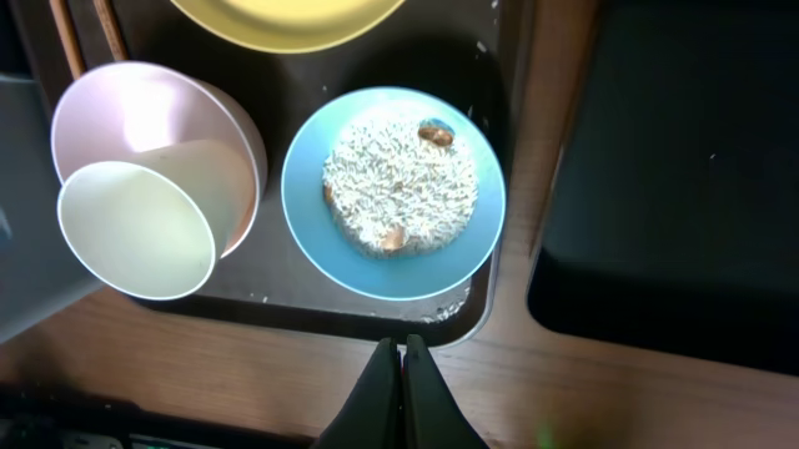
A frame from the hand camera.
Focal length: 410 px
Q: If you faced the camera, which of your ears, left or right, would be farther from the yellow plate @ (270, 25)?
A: Left
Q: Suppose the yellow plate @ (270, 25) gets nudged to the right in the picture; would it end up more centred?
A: Yes
